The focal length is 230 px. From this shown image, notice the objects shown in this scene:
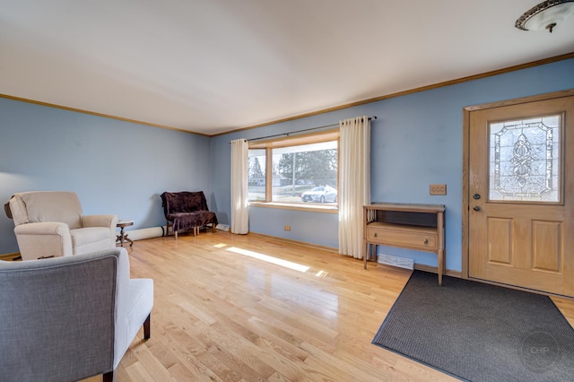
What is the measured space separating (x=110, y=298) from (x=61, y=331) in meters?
0.21

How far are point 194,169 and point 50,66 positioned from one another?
3.29 metres

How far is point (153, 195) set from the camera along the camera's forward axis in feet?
16.2

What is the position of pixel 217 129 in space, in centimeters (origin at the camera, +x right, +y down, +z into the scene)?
(-163, -144, 538)

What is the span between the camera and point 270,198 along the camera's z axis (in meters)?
5.26

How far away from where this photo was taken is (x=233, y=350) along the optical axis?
159cm

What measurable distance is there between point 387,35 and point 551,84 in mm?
1895

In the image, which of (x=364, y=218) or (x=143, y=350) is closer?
(x=143, y=350)

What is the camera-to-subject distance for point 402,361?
1485 millimetres

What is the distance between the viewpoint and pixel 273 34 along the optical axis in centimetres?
196

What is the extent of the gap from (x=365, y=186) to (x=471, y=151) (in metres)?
1.29

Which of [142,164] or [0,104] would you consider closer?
[0,104]

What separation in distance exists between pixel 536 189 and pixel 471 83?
138cm

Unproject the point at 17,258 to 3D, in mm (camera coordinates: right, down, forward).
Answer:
(-3948, 992, 3359)

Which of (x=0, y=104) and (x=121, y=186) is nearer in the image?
(x=0, y=104)

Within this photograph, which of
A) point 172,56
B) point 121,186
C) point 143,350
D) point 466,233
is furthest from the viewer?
point 121,186

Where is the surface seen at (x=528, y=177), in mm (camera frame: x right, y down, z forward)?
(2579, -148, 2447)

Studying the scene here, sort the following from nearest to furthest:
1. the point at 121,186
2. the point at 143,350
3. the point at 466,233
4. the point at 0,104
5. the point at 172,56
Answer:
the point at 143,350 → the point at 172,56 → the point at 466,233 → the point at 0,104 → the point at 121,186

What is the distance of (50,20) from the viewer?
1.79 meters

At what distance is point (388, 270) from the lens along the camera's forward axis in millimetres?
3061

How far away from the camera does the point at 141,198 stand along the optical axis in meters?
4.75

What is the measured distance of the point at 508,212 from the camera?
2541mm

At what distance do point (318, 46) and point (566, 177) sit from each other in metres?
2.75
